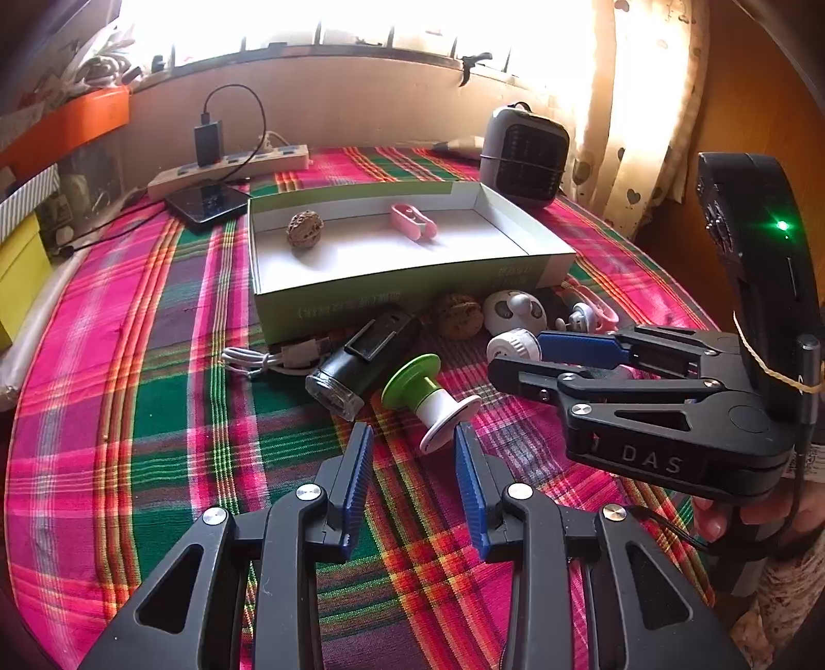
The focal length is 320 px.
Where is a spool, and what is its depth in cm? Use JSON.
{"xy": [428, 395], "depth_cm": 13.8}
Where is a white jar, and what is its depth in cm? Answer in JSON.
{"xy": [513, 344], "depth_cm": 15.9}
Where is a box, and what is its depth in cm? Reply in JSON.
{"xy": [413, 279], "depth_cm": 17.7}
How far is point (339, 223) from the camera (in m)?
0.269
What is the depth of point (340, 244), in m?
0.245
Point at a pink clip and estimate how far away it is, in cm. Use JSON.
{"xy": [414, 222], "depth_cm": 25.3}
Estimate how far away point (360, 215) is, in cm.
28.1
